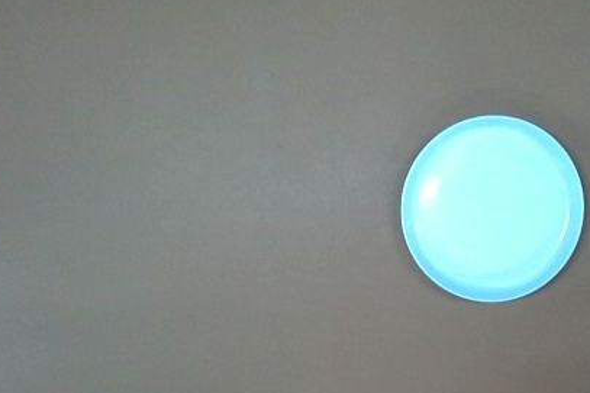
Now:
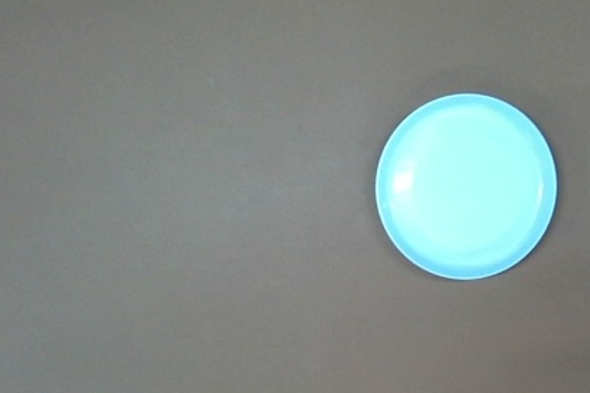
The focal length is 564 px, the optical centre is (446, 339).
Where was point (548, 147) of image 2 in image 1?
[578, 174]
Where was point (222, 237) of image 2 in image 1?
[244, 239]
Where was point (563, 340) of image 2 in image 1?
[577, 369]
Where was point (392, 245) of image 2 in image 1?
[412, 261]
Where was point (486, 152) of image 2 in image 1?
[515, 176]
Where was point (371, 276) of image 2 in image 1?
[389, 290]
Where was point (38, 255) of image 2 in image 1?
[60, 244]
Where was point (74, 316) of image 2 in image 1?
[91, 307]
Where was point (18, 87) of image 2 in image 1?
[55, 77]
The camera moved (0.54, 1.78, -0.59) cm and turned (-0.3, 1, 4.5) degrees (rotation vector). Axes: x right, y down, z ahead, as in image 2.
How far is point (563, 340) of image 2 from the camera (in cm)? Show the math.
In image 1: (577, 369)
Lens distortion: small
With the camera's turn undone = (577, 369) rotated by (0.3, -1, -4.5) degrees = (568, 356)
Parallax in y = 356 − 340 = 16 px
Pixels from centre = 356 − 339 = 17 px
Depth = (focal length × move down − pixels from centre × move ahead) ÷ parallax = (564 × 1.78 − 17 × (-0.59)) ÷ 16 = (1003.92 − (-10.03)) ÷ 16 = 1013.95 ÷ 16 = 63.4 cm
